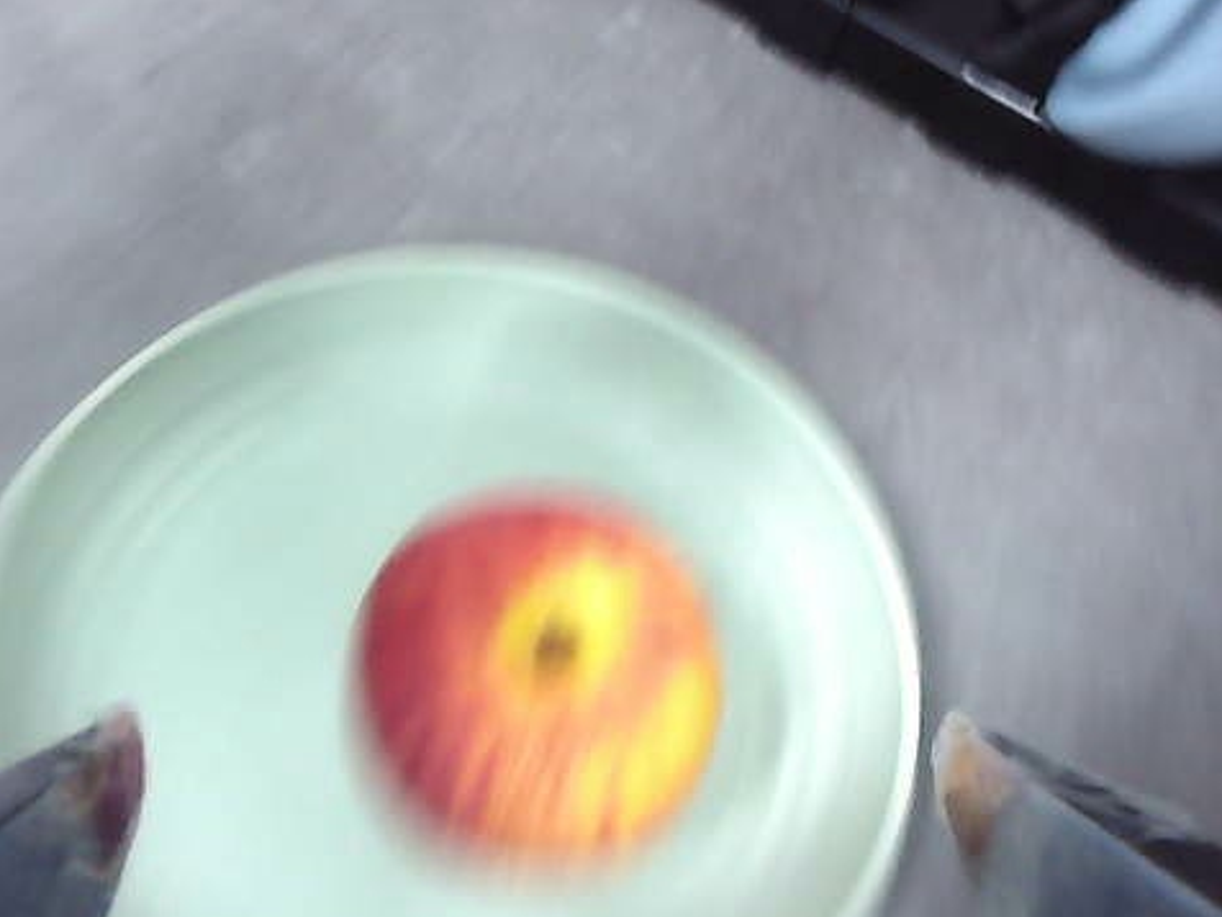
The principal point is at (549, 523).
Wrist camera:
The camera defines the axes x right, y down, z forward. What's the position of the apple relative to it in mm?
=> (-2, 20, 194)
